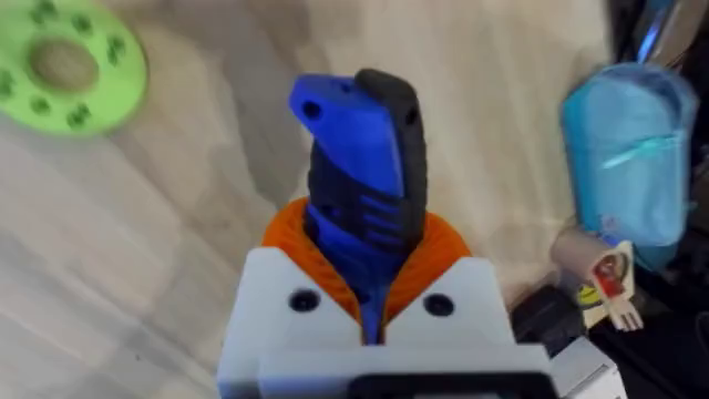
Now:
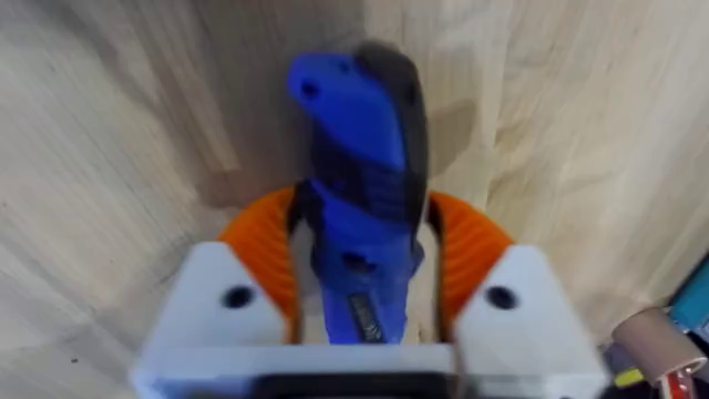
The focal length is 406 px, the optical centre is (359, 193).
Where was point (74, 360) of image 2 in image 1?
[137, 358]
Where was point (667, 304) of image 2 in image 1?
[578, 221]
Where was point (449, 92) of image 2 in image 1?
[289, 125]
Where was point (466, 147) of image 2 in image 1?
hidden
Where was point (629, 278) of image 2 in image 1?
[520, 208]
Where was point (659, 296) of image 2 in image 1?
[564, 216]
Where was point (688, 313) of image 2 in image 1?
[591, 221]
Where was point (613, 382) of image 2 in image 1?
[581, 304]
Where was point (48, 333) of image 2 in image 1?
[117, 338]
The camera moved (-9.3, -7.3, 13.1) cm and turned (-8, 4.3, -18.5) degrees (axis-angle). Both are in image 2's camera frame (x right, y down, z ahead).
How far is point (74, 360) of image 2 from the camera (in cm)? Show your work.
Match in image 1: (137, 358)
Lens distortion: small
Without the rotation = (137, 358) rotated by (8, -4.3, 18.5) degrees = (71, 219)
Disparity in y = 219 − 360 = -141 px
Pixels from centre = 219 − 193 = 26 px
Depth = (focal length × move down − pixels from centre × move ahead) ÷ disparity = (406 × (-7.3) − 26 × 13.1) ÷ (-141) = (-2963.8 − 340.6) ÷ (-141) = -3304.4 ÷ (-141) = 23.4 cm
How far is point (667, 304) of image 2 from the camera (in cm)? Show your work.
Match in image 1: (578, 221)
Lens distortion: small
Without the rotation = (578, 221) rotated by (8, -4.3, 18.5) degrees = (528, 225)
Disparity in x = 528 − 667 = -139 px
Pixels from centre = 528 − 359 = 169 px
Depth = (focal length × move right − pixels from centre × move ahead) ÷ disparity = (406 × (-9.3) − 169 × 13.1) ÷ (-139) = (-3775.8 − 2213.9) ÷ (-139) = -5989.7 ÷ (-139) = 43.1 cm
